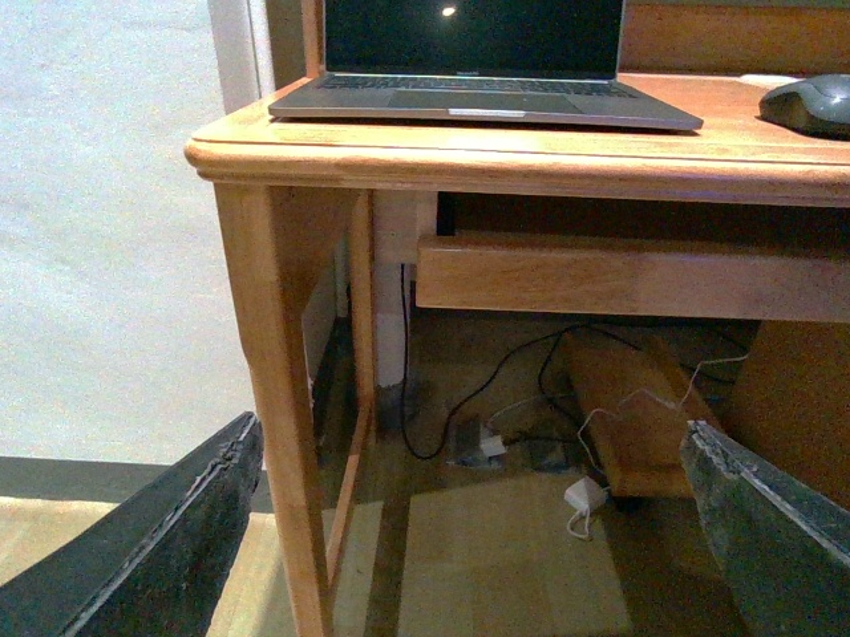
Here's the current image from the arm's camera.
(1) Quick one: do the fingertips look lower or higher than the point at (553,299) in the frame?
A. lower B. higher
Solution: A.
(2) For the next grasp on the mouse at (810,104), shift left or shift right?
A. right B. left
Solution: A.
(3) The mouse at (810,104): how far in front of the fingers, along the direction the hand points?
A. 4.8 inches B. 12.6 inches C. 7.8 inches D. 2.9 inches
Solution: B.
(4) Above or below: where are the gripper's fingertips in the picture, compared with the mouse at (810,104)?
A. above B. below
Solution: B.
